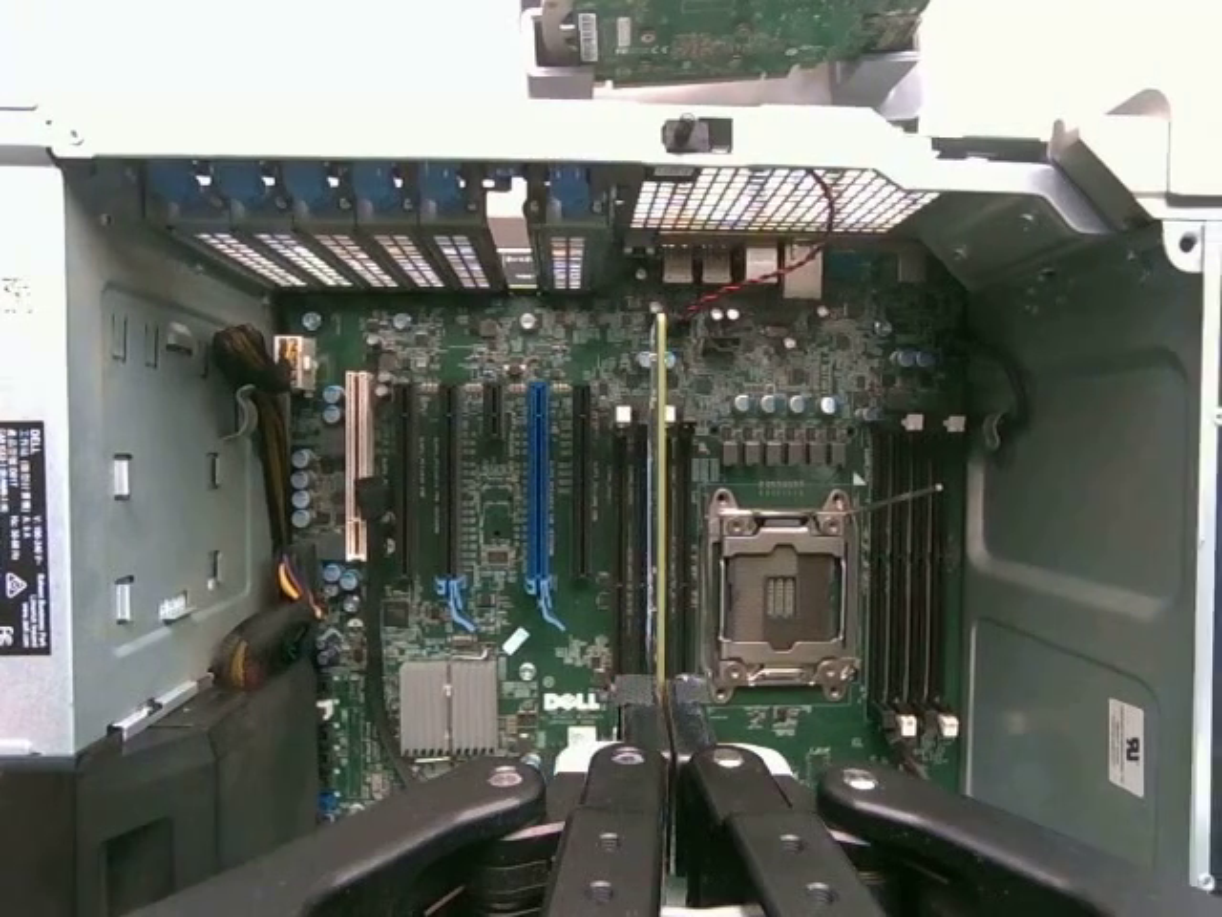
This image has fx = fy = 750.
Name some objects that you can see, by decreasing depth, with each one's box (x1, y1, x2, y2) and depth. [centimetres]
silver CPU socket: [701, 489, 859, 701]; 36.0 cm
green circuit board: [281, 252, 962, 814]; 36.0 cm
black cable bundle: [888, 736, 930, 779]; 34.7 cm
black cable bundle: [361, 558, 416, 785]; 34.6 cm
black cable bundle: [966, 336, 1029, 453]; 33.5 cm
green circuit board: [573, 0, 928, 84]; 31.9 cm
black cable bundle: [212, 600, 315, 692]; 28.8 cm
black cable bundle: [212, 325, 290, 554]; 28.0 cm

